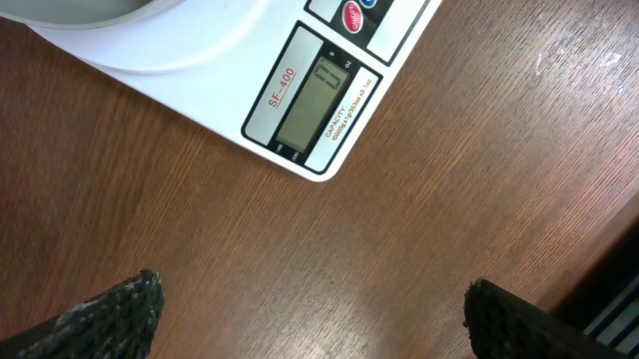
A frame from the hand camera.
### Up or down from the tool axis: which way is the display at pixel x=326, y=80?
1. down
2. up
2

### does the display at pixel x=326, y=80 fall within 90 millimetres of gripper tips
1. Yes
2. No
2

